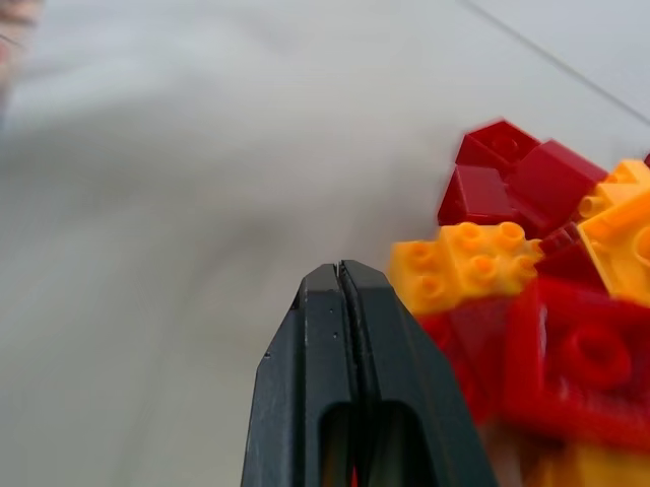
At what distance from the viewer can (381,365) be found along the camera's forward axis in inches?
2.39

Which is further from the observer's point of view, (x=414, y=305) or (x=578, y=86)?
(x=578, y=86)

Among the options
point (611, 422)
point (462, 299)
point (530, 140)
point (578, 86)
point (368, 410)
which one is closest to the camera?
point (368, 410)

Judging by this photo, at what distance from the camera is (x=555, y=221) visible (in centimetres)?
16.2

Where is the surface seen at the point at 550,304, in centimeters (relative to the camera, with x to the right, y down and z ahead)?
(5.7, 1.5, 9.8)

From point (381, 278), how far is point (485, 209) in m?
0.087

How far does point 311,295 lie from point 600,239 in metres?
0.098

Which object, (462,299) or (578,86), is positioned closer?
(462,299)

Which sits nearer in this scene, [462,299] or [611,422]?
[611,422]

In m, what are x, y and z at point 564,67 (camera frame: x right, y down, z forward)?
(0.169, -0.121, 0.273)

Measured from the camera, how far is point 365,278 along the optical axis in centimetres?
8.0

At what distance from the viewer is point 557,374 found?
0.092 m

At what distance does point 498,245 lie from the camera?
136mm

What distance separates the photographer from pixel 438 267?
0.455 ft

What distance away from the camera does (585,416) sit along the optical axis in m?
0.087

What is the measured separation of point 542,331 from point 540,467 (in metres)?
0.036

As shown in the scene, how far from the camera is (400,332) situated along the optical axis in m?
0.067

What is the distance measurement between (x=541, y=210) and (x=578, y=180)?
0.057 feet

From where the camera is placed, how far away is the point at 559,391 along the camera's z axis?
89mm

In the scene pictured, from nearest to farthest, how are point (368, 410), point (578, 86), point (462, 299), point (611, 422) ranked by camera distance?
point (368, 410), point (611, 422), point (462, 299), point (578, 86)

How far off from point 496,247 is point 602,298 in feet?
0.136

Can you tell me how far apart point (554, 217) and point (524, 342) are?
86 millimetres

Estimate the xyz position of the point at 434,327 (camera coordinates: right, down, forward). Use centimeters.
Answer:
(3.5, 2.6, 12.4)
